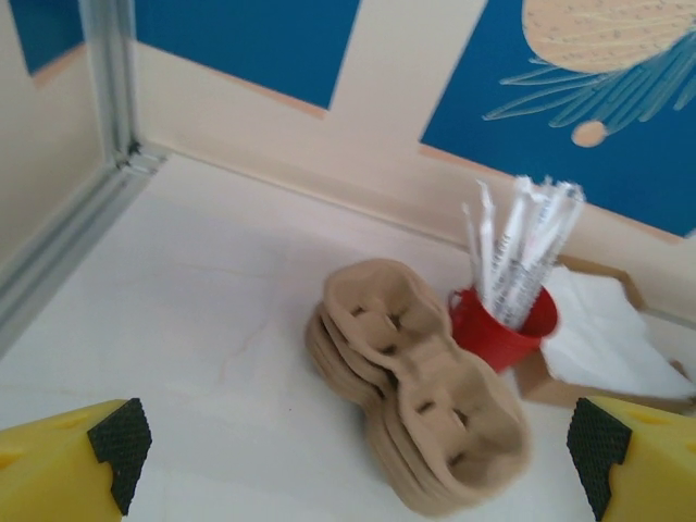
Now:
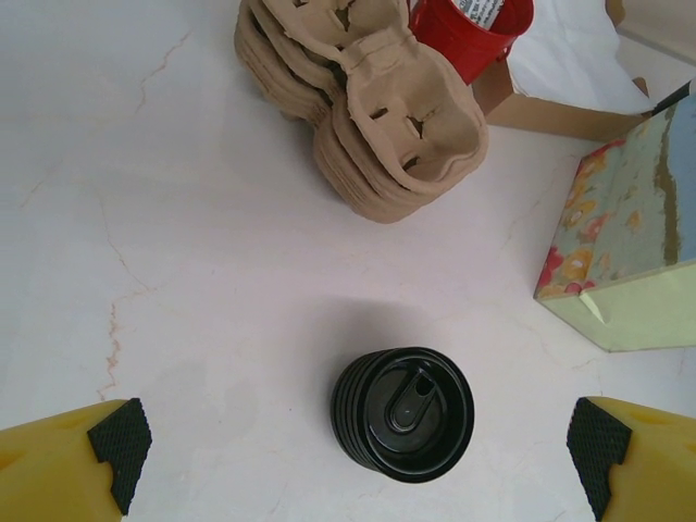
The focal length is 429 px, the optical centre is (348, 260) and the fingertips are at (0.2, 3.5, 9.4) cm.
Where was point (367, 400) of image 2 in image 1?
out of view
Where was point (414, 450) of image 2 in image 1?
out of view
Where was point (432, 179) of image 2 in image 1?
[478, 485]
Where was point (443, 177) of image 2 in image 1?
[489, 483]
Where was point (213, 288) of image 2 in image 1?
out of view
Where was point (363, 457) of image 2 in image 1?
out of view
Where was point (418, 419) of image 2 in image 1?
out of view
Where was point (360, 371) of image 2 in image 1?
out of view
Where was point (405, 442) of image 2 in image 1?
out of view
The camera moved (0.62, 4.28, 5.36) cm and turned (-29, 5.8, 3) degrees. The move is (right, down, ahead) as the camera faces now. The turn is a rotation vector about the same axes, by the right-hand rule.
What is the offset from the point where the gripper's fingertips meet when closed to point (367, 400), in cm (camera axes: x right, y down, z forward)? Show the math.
Match in image 1: out of view, so can't triangulate
Depth by eye ≈ 29.0 cm
Right of the camera = (x - centre x) · depth / focal length = (367 - 348) · 29.0 / 429 = 1.3 cm
Down from the camera = (y - centre y) · depth / focal length = (400 - 260) · 29.0 / 429 = 9.5 cm
Offset = (right, down, depth) - fingertips = (1.3, 9.5, 29.0) - (0.2, 3.5, 9.4) = (1.1, 6.0, 19.6) cm
Between the fingers? no
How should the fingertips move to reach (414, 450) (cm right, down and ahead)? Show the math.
Match in image 1: out of view, so can't triangulate
Depth by eye ≈ 31.1 cm
Right of the camera = (x - centre x) · depth / focal length = (414 - 348) · 31.1 / 429 = 4.8 cm
Down from the camera = (y - centre y) · depth / focal length = (450 - 260) · 31.1 / 429 = 13.8 cm
Offset = (right, down, depth) - fingertips = (4.8, 13.8, 31.1) - (0.2, 3.5, 9.4) = (4.6, 10.3, 21.7) cm
Between the fingers? no
